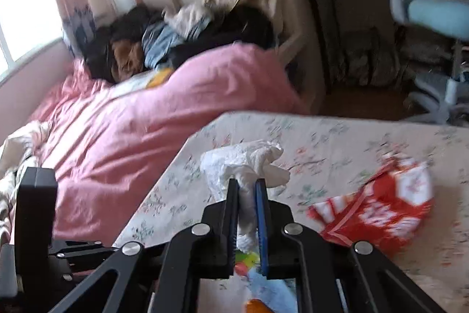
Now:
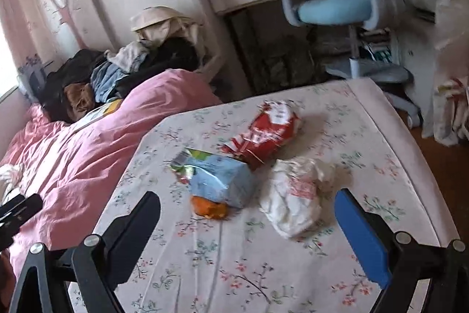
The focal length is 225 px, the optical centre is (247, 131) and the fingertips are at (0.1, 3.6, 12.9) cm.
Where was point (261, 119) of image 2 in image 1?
[383, 182]
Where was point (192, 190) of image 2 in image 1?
[250, 288]
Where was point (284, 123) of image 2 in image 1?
[418, 204]
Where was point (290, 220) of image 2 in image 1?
out of view
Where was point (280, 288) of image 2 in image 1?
out of view
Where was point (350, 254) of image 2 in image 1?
out of view
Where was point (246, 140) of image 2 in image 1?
[350, 211]
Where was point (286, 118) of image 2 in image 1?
[423, 196]
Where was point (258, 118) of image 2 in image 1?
[377, 177]
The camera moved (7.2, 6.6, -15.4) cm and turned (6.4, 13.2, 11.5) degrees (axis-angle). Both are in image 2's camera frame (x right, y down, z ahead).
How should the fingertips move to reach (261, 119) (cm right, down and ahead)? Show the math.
In image 1: (383, 182)
Lens distortion: too large to triangulate
Depth ~ 35.3 cm
Right of the camera = (x - centre x) * depth / focal length = (261 - 247) * 35.3 / 225 = 2.2 cm
Down from the camera = (y - centre y) * depth / focal length = (119 - 131) * 35.3 / 225 = -1.9 cm
Offset = (right, down, depth) - fingertips = (2.2, -1.9, 35.3) - (0.1, 3.6, 12.9) = (2.1, -5.5, 22.4) cm
Between the fingers? no
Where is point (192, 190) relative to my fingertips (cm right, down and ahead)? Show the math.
In image 1: (250, 288)
Lens distortion: too large to triangulate
Depth ~ 29.3 cm
Right of the camera ~ -7.6 cm
Down from the camera ~ 8.0 cm
Offset = (right, down, depth) - fingertips = (-7.6, 8.0, 29.3) - (0.1, 3.6, 12.9) = (-7.7, 4.4, 16.4) cm
Between the fingers? no
